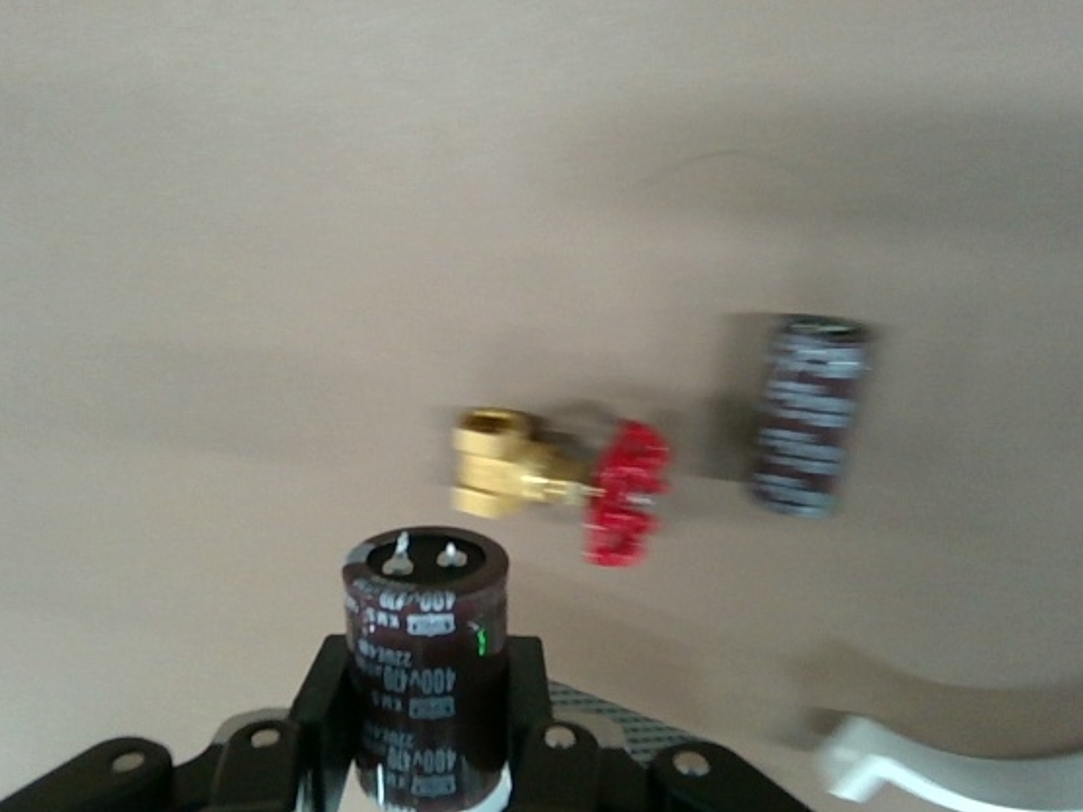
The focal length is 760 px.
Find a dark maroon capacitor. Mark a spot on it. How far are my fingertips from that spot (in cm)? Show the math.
Where the fingertips would meet: at (430, 704), depth ≈ 16.4 cm
Dark maroon capacitor: at (425, 587), depth ≈ 12.6 cm
Ahead = object depth − fingertip depth = 12.6 − 16.4 = -3.8 cm
Right of the fingertips ≈ 0.2 cm
Down from the fingertips ≈ -3.4 cm
Total distance = √(ahead² + right² + down²) = √((-3.8)² + 0.2² + (-3.4)²) = 5.1 cm
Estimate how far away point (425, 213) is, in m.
0.263
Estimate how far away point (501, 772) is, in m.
0.140
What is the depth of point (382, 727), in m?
0.131
